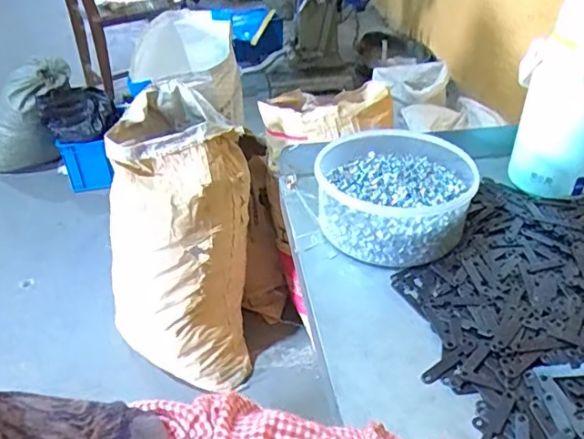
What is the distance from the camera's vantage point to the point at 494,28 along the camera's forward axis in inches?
103.11

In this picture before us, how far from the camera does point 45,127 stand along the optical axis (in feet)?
6.859

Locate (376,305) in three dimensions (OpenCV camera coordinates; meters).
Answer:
(0.071, 0.073, 0.466)

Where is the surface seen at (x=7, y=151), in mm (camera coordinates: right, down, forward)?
(-1198, -286, 2318)

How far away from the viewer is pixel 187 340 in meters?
1.362

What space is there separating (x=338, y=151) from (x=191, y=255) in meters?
0.749

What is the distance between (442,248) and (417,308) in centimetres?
7.2

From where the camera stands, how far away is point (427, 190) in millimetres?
524

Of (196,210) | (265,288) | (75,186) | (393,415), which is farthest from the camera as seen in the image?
(75,186)

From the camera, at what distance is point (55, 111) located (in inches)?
79.99

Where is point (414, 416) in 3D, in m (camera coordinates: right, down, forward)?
(0.084, 0.136, 0.379)

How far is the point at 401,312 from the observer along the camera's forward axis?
1.499ft

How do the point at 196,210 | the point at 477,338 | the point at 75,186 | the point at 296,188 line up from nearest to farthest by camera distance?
the point at 477,338, the point at 296,188, the point at 196,210, the point at 75,186

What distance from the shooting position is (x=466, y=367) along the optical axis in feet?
1.319

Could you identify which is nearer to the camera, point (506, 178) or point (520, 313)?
point (520, 313)

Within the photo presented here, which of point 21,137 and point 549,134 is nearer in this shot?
point 549,134

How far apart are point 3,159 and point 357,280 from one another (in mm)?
2236

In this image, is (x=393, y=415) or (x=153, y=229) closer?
(x=393, y=415)

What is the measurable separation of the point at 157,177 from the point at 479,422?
0.986 m

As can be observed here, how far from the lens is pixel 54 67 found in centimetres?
205.6

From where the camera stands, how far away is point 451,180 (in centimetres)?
54.0

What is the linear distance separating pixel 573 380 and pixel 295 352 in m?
1.178

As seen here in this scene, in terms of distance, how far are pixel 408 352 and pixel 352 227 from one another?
0.129 metres
